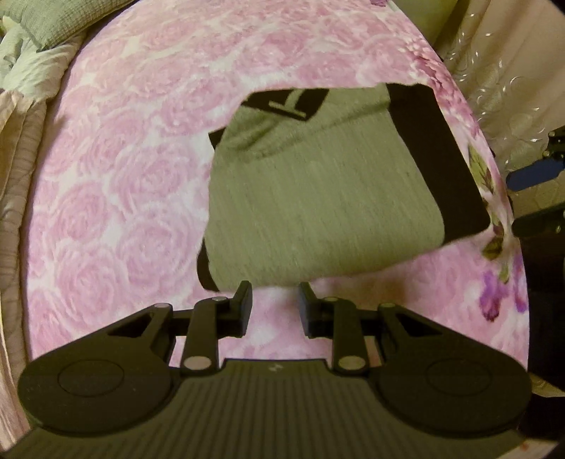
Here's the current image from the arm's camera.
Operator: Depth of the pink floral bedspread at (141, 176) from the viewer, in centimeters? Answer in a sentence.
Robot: The depth of the pink floral bedspread at (141, 176) is 33.6 cm.
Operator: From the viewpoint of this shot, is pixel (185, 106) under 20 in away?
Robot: yep
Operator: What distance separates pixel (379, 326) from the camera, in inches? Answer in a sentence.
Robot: Measured from the camera, pixel (379, 326) is 3.5 in away.
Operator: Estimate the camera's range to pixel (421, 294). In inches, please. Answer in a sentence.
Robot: Relative to the camera, pixel (421, 294) sits at a depth of 10.2 in.
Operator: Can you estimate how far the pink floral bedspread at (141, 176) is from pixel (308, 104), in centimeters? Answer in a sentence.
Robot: The pink floral bedspread at (141, 176) lies at a distance from pixel (308, 104) of about 24.7 cm.
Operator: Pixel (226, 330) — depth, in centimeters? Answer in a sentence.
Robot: The depth of pixel (226, 330) is 10.0 cm.
